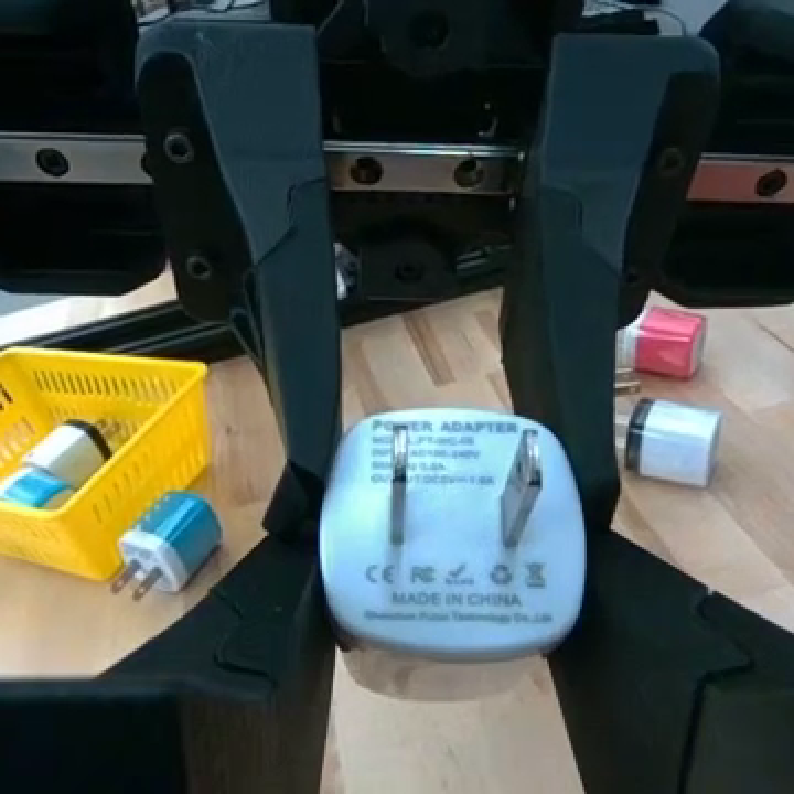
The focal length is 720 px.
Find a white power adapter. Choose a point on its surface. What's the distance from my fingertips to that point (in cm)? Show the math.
Where the fingertips would meet: at (443, 528), depth: about 11.0 cm
White power adapter: at (453, 530), depth: about 7.9 cm
Ahead = object depth - fingertip depth = 7.9 - 11.0 = -3.1 cm
Right of the fingertips: about -0.2 cm
Down from the fingertips: about -0.5 cm
Distance = sqrt(ahead^2 + right^2 + down^2) = sqrt((-3.1)^2 + (-0.2)^2 + (-0.5)^2) = 3.1 cm
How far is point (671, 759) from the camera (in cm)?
6.4
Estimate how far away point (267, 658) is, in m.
0.061
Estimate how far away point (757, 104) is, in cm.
13.5
